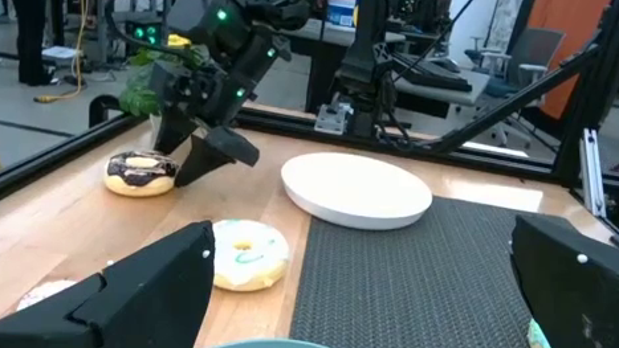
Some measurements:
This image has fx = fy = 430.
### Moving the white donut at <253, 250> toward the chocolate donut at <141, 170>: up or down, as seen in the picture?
Up

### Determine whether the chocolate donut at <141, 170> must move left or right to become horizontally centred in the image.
Right

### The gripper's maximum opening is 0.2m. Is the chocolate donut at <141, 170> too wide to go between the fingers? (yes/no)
No

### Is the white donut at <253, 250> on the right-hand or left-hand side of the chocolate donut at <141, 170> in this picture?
Right

